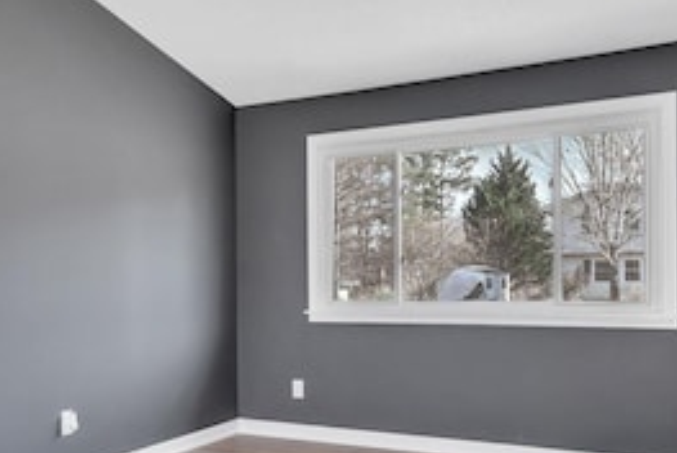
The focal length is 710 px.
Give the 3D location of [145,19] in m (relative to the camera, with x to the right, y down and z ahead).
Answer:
(-1.15, -1.19, 4.15)

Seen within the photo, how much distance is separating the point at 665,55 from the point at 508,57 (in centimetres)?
81

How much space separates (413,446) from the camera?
4650 millimetres

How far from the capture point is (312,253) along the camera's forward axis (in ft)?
16.6

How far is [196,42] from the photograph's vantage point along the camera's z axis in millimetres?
4384

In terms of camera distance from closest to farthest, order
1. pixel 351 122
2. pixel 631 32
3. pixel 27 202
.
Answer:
1. pixel 27 202
2. pixel 631 32
3. pixel 351 122

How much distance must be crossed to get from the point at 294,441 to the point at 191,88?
99.9 inches

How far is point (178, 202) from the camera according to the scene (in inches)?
183

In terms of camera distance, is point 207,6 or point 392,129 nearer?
point 207,6

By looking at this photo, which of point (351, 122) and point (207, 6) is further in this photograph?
point (351, 122)

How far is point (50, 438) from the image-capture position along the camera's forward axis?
3457 mm

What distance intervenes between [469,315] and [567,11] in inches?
71.3

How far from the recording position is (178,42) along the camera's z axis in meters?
4.40

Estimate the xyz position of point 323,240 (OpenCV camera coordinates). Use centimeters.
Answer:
(-14, 11, 511)

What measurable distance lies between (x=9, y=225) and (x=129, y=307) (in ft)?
3.31

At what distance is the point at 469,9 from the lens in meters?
3.91

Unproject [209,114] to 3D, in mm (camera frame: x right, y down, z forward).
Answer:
(-943, -783, 5066)

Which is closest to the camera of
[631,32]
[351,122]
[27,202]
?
[27,202]

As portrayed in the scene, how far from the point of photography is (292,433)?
4.99m

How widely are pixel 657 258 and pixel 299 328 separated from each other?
88.2 inches

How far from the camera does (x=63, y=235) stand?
3669mm

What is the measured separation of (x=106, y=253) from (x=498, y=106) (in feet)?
8.31
